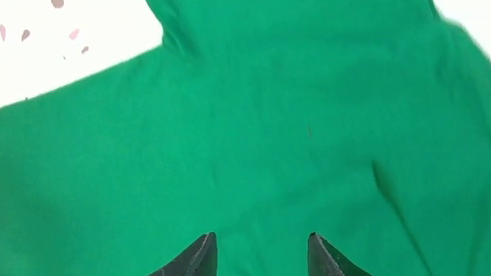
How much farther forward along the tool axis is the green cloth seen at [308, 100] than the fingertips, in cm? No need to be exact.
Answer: 14
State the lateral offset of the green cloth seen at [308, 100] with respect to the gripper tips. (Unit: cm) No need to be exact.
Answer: 3 to the right
